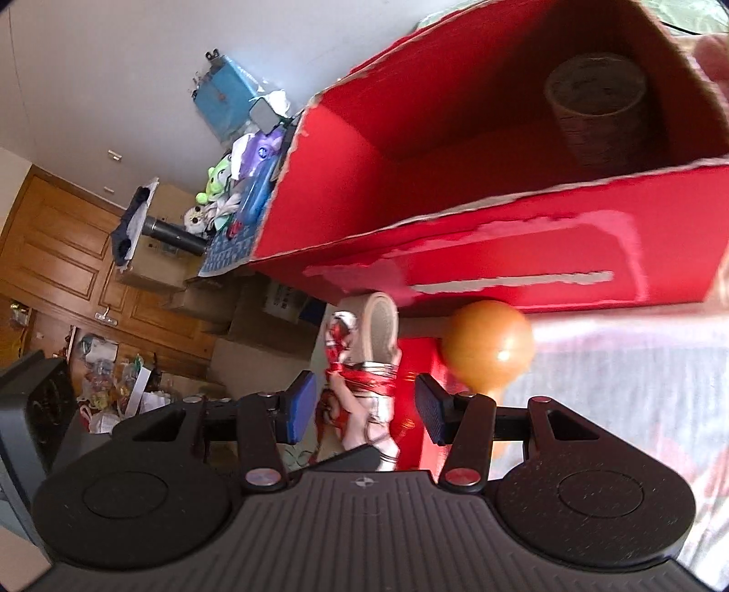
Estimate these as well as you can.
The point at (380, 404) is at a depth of 18.7 cm.
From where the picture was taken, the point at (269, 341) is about 124.2 cm away.
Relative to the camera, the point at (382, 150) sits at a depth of 33.0 cm.
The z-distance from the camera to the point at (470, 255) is 14.2 cm.
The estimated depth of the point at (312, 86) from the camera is 68.2 cm.
